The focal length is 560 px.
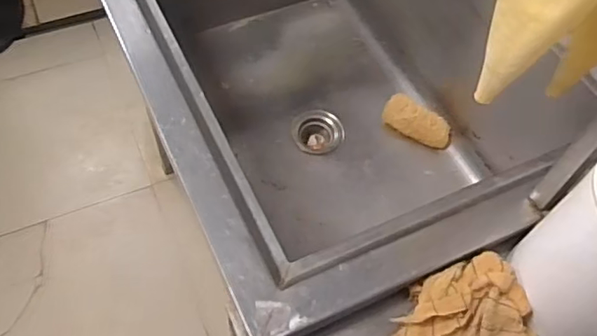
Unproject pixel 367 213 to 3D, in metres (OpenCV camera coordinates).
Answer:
(0.144, 0.095, 1.166)

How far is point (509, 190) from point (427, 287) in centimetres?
17.9

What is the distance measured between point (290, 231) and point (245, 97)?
1.188 feet

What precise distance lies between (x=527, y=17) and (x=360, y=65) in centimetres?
86.0

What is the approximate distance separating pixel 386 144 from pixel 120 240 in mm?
788

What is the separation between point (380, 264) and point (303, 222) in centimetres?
49.8

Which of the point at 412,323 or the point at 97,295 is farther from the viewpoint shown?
the point at 97,295

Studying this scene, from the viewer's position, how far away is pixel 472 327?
0.647 metres

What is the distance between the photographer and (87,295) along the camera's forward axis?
1.479 m

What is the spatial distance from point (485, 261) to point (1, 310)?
1.333m

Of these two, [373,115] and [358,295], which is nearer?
[358,295]

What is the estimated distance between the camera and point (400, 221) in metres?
0.725

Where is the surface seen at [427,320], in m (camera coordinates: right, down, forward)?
(0.151, 0.180, 0.655)

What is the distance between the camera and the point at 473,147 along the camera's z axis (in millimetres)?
1215

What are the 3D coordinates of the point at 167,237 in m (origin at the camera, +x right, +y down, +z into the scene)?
(-0.369, 0.197, 1.573)

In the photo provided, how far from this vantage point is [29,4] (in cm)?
211.2

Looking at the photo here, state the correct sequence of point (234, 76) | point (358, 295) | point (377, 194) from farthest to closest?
point (234, 76), point (377, 194), point (358, 295)

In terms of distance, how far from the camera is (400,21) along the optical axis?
1.273m

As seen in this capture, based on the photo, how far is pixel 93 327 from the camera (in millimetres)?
1421

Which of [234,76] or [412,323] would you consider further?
[234,76]

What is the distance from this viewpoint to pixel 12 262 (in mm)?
1571

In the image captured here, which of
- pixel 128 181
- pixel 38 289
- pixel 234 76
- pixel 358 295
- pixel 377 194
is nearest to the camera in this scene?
pixel 358 295

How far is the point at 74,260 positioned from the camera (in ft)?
5.064
